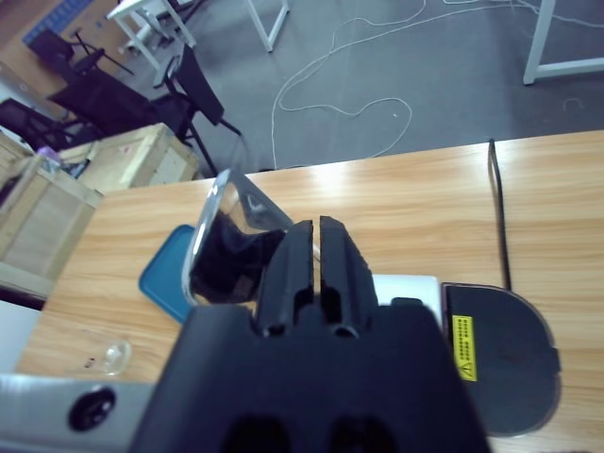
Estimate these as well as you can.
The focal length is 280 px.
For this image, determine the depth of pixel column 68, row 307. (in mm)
The camera is 673 mm from pixel column 68, row 307.
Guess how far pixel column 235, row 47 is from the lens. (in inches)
About 118 in.
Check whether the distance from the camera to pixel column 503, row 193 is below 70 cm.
Yes
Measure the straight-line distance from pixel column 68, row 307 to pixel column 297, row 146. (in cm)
It comes to 151 cm.
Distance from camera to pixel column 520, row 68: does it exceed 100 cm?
Yes
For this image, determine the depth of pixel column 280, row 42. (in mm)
That's 2676 mm.
